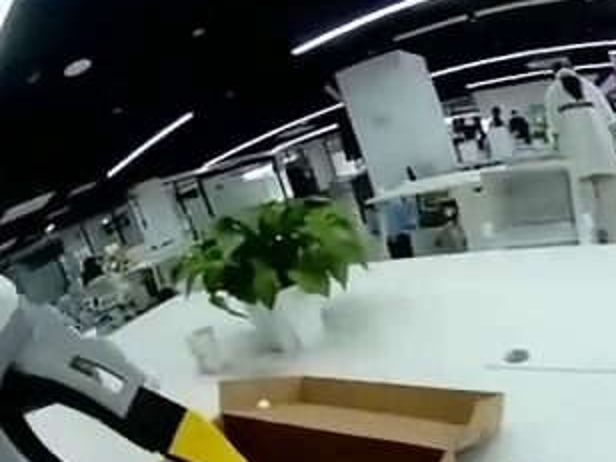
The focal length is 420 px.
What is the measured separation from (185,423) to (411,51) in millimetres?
6438

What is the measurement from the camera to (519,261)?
38.00 inches

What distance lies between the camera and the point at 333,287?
1236 mm

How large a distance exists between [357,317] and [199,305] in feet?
2.88

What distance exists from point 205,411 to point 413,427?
40.3 centimetres

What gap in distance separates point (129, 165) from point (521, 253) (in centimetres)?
606.8

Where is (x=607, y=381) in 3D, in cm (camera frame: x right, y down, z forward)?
(38.2, 15.3, 41.3)

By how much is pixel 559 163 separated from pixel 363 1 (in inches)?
122.48

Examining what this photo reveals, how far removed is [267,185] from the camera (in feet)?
20.27

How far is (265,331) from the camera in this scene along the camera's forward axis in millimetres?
855

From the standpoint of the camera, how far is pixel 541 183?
5.653 feet

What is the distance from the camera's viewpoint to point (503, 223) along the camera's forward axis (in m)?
1.93

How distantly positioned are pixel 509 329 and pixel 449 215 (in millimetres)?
4153

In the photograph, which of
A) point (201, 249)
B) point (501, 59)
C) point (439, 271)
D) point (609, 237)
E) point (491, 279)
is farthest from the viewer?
point (501, 59)

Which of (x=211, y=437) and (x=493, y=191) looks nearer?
(x=211, y=437)

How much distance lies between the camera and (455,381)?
53.6 centimetres

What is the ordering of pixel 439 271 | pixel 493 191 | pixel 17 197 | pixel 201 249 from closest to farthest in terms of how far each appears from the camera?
pixel 201 249
pixel 439 271
pixel 493 191
pixel 17 197

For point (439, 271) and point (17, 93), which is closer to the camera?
point (439, 271)

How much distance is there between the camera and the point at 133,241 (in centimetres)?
605.1

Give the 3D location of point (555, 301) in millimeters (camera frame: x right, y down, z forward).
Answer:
(459, 97, 687)

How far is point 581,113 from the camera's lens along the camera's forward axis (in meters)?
2.25

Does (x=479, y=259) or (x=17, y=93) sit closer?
(x=479, y=259)

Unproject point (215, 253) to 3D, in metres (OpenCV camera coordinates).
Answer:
(-0.182, 0.040, 0.821)
